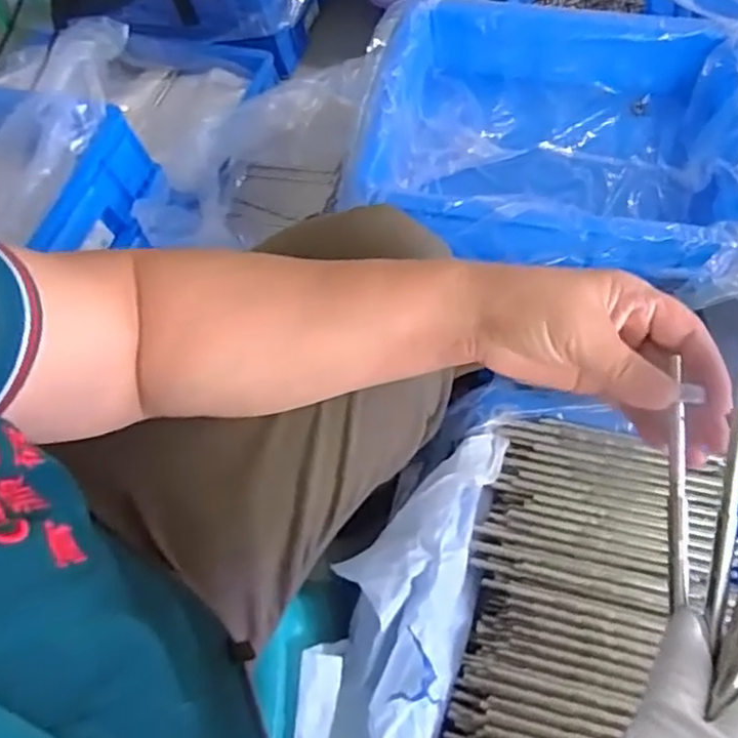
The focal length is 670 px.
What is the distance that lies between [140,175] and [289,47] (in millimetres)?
460

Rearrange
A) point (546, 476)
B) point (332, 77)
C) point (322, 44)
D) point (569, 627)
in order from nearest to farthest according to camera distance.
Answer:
point (569, 627) < point (546, 476) < point (332, 77) < point (322, 44)

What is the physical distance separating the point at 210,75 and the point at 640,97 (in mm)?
727

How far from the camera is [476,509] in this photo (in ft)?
2.176

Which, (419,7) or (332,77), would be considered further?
(332,77)

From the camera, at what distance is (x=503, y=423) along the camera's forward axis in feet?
2.249

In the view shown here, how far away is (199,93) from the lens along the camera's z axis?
1.141 metres

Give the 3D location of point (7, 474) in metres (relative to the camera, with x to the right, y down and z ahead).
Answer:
(-0.127, 0.034, 0.284)

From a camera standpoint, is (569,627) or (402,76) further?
(402,76)

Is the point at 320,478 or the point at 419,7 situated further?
the point at 419,7

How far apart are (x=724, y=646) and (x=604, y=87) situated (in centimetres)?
70.6

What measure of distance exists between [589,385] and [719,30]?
22.16 inches

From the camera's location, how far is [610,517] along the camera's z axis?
25.15 inches

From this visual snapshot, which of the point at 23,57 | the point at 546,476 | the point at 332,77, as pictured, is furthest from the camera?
the point at 23,57

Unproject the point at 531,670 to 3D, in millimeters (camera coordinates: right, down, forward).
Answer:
(145, 253, 602)

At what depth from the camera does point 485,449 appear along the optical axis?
67.2 cm

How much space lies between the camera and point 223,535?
0.441 m

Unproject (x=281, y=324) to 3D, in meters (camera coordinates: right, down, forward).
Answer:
(-0.043, -0.026, 0.371)

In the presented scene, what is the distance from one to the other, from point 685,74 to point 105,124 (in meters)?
0.688

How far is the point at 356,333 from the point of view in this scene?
364mm

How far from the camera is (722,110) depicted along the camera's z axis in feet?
2.157

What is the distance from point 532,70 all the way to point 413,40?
173mm

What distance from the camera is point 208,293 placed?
0.379 meters
